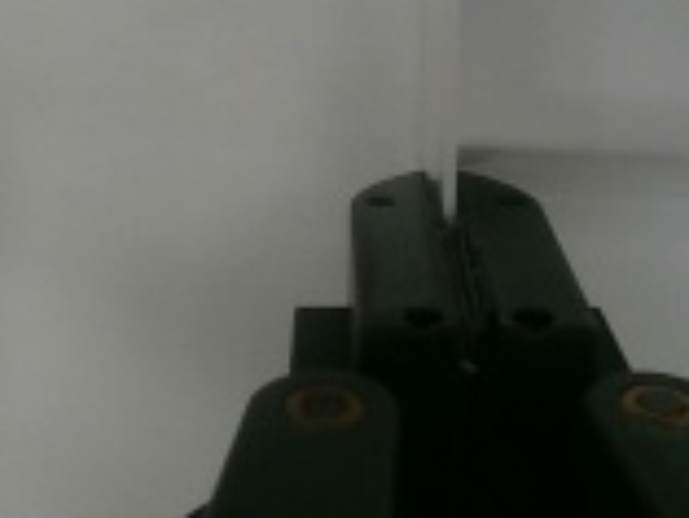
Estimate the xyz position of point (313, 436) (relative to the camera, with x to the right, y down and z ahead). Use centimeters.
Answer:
(-0.2, 1.3, 7.2)

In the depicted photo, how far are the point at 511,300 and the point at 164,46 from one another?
90 mm

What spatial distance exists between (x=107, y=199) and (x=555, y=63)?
3.06 inches

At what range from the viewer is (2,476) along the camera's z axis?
6.07 inches

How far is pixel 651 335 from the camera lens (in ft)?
0.533

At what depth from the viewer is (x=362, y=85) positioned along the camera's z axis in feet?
0.508

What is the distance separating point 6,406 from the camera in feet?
0.505

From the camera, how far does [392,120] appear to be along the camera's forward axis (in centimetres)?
15.6

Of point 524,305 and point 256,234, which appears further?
point 256,234

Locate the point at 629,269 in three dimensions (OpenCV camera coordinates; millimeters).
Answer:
(48, 2, 162)

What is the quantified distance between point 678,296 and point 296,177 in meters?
0.068

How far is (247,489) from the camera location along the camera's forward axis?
2.62 inches

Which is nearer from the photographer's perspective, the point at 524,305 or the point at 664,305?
the point at 524,305

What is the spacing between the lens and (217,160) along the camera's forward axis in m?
0.156

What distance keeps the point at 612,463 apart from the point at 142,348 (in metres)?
0.099

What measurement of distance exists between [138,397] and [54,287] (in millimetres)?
22

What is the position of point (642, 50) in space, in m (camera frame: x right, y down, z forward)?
(0.050, -0.035, 0.160)

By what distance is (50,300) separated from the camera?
155 millimetres

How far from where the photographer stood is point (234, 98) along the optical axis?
15.6 cm

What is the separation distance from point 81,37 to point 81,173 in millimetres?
22
